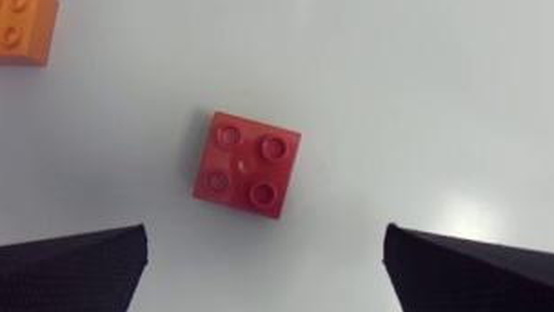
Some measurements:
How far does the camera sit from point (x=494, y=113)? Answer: 16.5 cm
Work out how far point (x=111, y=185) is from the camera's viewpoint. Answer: 15.9 cm
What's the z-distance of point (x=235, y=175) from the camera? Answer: 14.2 cm
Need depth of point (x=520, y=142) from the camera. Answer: 16.4 cm
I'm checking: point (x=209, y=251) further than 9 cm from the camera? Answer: yes
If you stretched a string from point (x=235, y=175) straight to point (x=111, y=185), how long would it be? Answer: 5.6 cm
